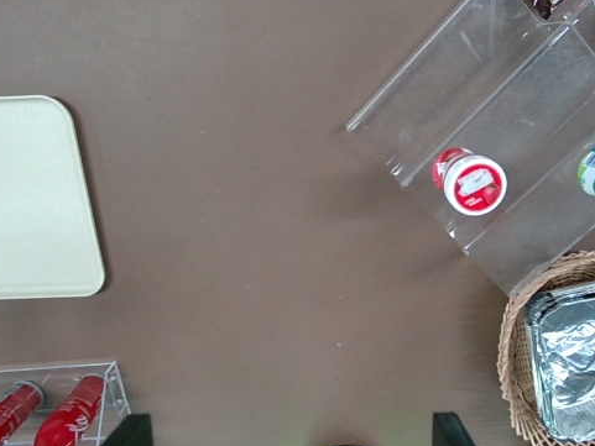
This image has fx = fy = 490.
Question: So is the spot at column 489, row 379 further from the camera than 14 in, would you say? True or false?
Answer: True.

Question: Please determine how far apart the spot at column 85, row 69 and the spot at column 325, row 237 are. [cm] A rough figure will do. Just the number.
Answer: 35

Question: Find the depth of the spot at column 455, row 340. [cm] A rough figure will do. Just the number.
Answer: 68

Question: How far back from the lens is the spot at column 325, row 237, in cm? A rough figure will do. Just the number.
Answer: 64

